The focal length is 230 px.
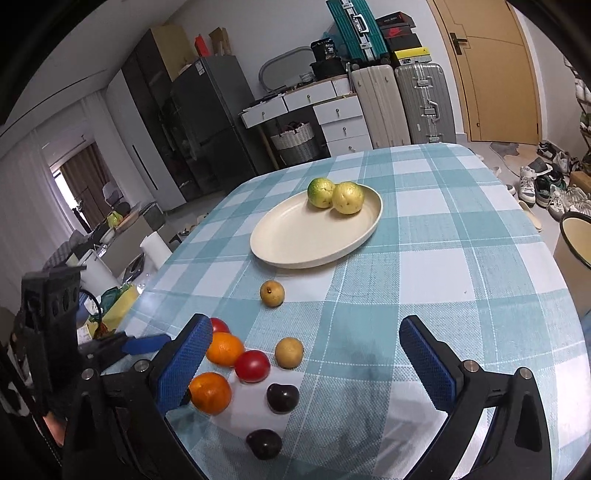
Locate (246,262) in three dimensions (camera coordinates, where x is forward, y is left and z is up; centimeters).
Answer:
(34.9, 9.3, -1.1)

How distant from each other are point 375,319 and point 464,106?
2.265m

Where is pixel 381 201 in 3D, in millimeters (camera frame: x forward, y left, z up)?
(296, -103, 74)

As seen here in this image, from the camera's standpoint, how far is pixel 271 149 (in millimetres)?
1967

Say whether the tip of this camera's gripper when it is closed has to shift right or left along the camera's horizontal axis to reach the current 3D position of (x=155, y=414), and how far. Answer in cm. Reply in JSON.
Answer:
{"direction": "left", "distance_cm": 4.4}

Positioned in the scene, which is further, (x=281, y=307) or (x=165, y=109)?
(x=165, y=109)

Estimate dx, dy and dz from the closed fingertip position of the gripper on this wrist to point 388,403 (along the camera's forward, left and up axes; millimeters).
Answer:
(8, -61, -75)

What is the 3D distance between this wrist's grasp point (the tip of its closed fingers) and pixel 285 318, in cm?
11.7

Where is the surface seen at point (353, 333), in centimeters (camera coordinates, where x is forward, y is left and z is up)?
(19.7, -4.4, -7.1)

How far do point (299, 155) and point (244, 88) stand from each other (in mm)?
976

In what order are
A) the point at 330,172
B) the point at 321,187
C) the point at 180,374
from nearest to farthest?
1. the point at 180,374
2. the point at 321,187
3. the point at 330,172

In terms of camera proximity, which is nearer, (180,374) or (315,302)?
(180,374)

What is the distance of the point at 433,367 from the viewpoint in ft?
0.232

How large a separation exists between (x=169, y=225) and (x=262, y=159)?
1.062 m

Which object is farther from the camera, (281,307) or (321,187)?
(321,187)

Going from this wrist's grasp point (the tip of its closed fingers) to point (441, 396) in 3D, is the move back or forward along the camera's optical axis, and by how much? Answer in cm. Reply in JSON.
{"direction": "back", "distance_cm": 6.8}

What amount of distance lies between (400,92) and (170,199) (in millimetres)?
3142

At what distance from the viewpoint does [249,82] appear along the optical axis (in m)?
1.765

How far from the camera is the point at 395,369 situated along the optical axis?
0.156 metres

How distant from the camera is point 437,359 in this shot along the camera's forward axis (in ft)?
0.229

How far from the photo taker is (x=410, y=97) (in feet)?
3.793

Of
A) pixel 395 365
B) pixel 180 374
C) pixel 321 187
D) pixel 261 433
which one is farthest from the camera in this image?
pixel 321 187

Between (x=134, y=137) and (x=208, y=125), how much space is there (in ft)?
5.118

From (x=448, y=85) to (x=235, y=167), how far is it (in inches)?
86.75

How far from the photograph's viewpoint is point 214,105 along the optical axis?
5.306 ft

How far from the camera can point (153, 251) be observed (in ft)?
1.969

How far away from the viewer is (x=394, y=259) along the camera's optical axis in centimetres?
24.8
